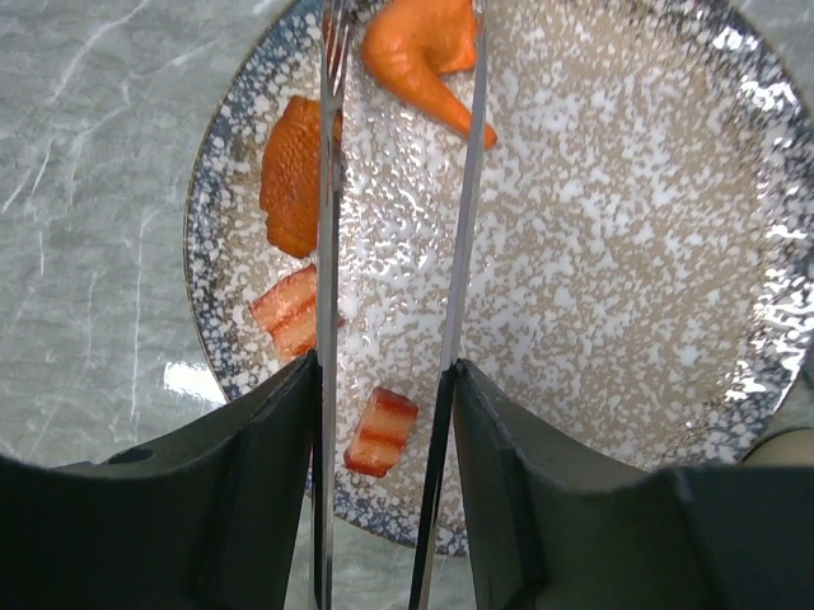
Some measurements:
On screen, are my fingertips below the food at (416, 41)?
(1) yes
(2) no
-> (1) yes
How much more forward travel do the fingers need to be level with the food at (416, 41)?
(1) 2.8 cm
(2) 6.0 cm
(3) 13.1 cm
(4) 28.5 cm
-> (3) 13.1 cm
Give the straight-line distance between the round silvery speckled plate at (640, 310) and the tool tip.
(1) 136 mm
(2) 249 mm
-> (1) 136 mm
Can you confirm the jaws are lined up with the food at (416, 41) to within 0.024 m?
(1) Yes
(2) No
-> (2) No
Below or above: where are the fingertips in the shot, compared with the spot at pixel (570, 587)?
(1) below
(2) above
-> (2) above
